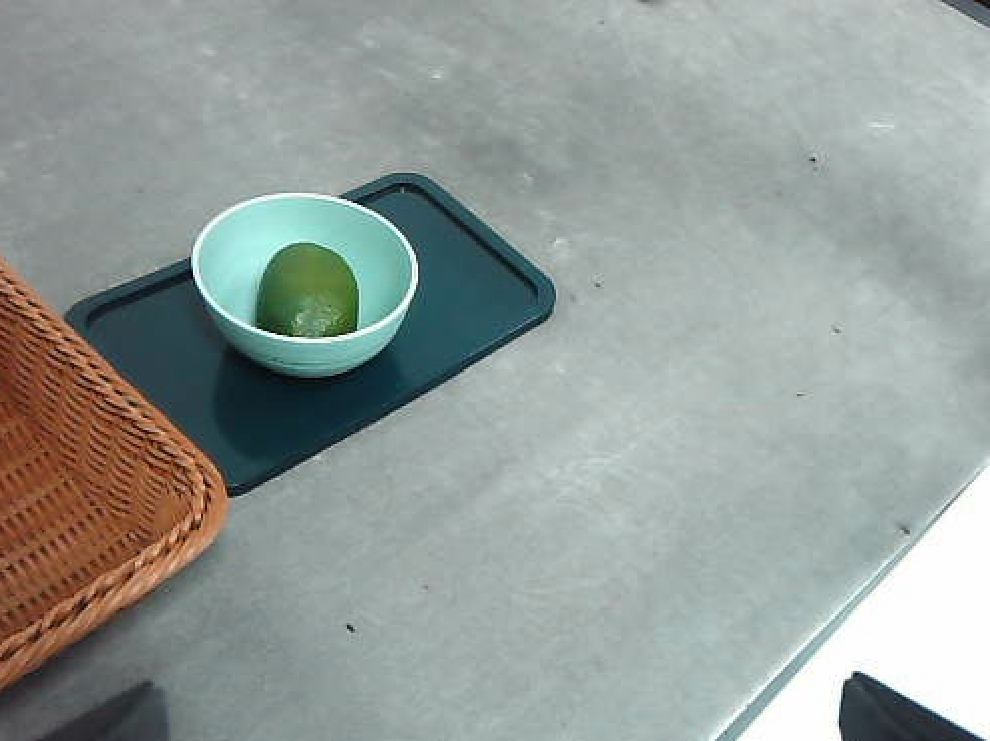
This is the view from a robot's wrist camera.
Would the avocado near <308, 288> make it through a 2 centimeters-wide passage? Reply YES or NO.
NO
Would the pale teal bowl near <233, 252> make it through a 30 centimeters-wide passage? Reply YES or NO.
YES
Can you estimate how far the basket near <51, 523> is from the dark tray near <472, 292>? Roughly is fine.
29 centimeters
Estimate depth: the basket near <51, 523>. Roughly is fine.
44 centimeters
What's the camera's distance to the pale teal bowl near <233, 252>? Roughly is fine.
52 centimeters
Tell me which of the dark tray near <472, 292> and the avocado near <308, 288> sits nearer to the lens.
The avocado
